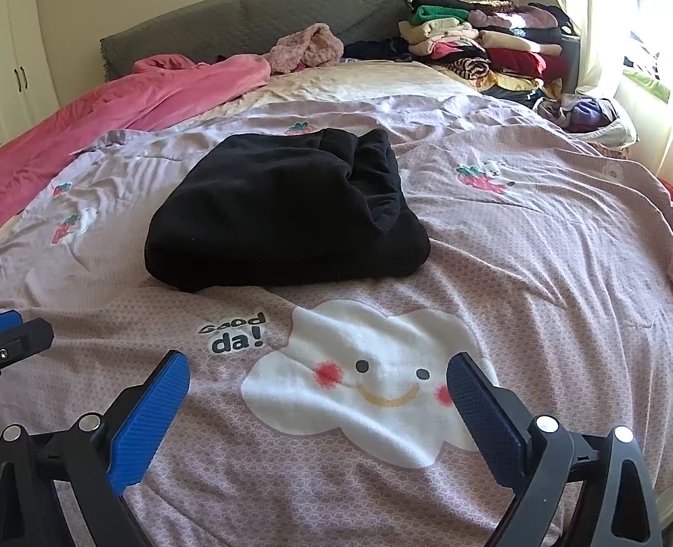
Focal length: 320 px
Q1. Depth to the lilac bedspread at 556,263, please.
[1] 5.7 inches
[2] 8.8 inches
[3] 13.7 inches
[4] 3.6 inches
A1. 2

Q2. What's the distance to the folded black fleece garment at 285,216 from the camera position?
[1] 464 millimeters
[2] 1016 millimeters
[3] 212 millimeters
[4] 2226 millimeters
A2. 3

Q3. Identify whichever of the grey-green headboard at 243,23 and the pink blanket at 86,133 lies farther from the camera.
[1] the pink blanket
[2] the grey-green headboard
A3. 2

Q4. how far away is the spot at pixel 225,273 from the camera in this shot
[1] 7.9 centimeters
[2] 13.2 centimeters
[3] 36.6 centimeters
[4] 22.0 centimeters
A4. 4

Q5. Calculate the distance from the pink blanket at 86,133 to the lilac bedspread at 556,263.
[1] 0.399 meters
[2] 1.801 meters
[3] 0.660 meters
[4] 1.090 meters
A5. 4

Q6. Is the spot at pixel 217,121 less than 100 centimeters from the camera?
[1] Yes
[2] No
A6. 1

